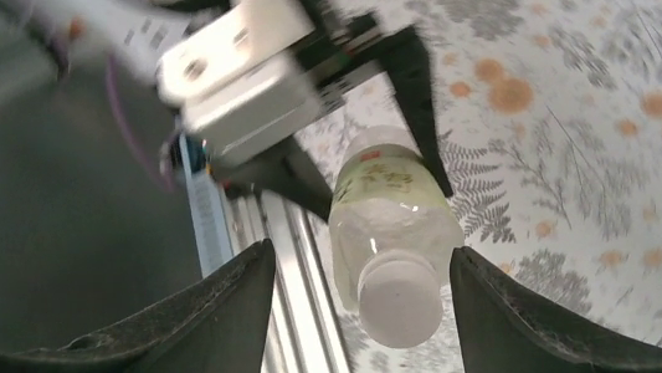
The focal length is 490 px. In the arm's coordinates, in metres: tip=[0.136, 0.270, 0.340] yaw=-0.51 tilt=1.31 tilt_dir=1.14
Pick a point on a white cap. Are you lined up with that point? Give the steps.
White cap: pixel (396, 303)
Spot straight below the gripper: (381, 275)
Error right in the image ~ 0.004 m
Error up in the image ~ -0.009 m
Image right, in the arm's axes = (cos(yaw), sin(yaw)) = (cos(-0.51), sin(-0.51)) = (0.873, -0.488)
Image up, in the arm's axes = (-sin(yaw), cos(yaw)) = (0.488, 0.873)
Move = error right * image right + error up * image up = 0.004 * (0.873, -0.488) + (-0.009) * (0.488, 0.873) = (-0.001, -0.010) m
Target = tip + move = (0.136, 0.270) + (-0.001, -0.010) = (0.135, 0.260) m
Distance to move = sqrt((-0.001)**2 + (-0.010)**2) = 0.010 m
Lined up (within 0.02 m)? 0.010 < 0.02, so yes
